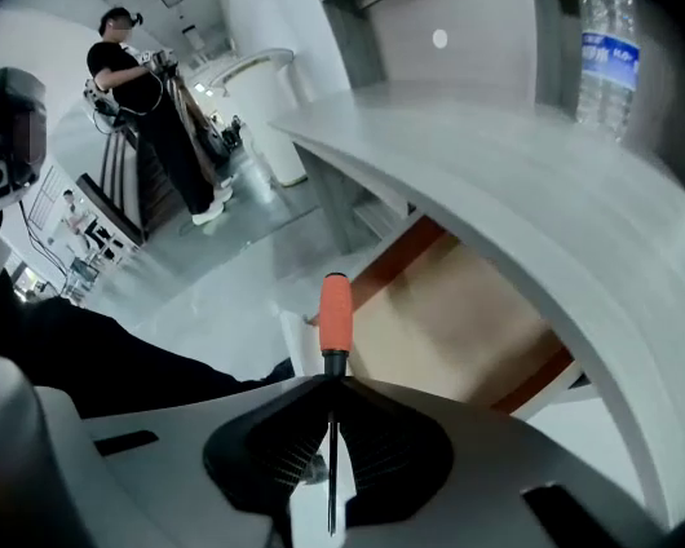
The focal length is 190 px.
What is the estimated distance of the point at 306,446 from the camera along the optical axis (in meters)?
0.078

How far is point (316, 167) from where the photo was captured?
74.6 centimetres

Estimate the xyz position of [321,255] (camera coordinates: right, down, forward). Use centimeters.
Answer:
(-10.6, -9.4, 97.4)

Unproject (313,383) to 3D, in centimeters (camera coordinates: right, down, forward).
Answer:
(-1.5, 5.7, 9.3)

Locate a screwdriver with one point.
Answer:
(335, 314)

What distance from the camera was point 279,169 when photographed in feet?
3.835

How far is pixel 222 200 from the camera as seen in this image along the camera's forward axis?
1.429 meters

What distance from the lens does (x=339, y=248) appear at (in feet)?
3.197

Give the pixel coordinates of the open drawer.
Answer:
(474, 334)

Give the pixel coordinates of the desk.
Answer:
(503, 193)

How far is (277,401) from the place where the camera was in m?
0.072

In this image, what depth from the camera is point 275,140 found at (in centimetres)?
99.3

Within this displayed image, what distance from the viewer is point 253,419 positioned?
0.185 ft
